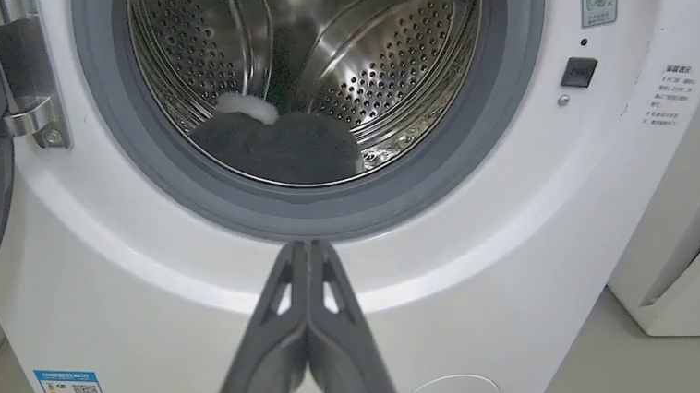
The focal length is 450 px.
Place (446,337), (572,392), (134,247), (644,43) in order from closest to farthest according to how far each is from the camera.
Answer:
(644,43) < (134,247) < (446,337) < (572,392)

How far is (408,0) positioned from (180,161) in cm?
42.9

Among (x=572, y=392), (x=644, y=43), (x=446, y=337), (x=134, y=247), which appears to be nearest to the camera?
(x=644, y=43)

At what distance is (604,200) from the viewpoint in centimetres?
40.6

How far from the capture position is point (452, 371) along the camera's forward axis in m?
0.514

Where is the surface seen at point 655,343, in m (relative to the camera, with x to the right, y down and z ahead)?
(0.531, 0.257, 0.793)

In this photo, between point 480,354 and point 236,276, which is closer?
point 236,276

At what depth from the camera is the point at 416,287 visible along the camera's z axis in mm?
451

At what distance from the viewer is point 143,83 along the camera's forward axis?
396mm

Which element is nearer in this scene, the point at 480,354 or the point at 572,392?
the point at 480,354

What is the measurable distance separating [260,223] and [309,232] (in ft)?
0.151

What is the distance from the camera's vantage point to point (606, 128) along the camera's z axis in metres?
0.379

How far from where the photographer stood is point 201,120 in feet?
1.760

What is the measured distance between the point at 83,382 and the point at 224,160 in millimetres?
301

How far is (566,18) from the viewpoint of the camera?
0.346 meters

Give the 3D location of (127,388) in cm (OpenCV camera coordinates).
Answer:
(-25.6, 22.2, 48.7)

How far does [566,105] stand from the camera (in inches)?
14.96

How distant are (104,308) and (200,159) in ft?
0.578

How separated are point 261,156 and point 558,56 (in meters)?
0.315

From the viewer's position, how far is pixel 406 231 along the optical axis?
1.411 ft

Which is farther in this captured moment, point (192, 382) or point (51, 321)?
point (192, 382)

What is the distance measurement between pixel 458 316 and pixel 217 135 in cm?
33.9

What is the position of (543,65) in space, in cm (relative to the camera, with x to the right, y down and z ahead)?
(14.8, -10.0, 36.3)
